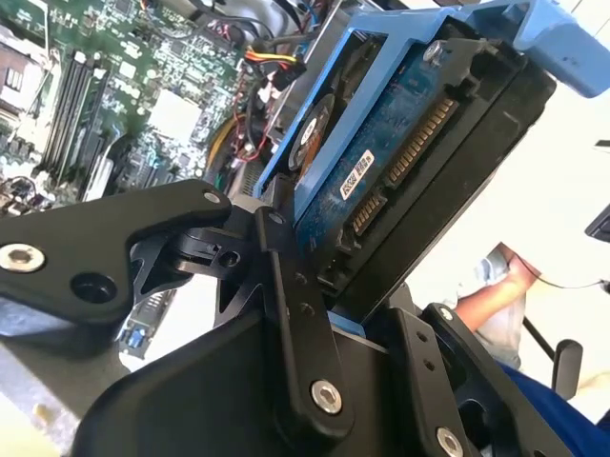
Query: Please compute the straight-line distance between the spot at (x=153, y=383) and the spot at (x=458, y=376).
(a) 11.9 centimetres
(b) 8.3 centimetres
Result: (b)
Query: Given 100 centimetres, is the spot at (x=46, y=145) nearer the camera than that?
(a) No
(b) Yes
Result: (b)
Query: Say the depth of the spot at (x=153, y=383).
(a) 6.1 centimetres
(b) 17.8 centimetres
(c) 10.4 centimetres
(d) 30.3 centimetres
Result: (a)
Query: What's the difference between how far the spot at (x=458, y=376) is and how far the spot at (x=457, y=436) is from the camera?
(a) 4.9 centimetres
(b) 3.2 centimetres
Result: (b)
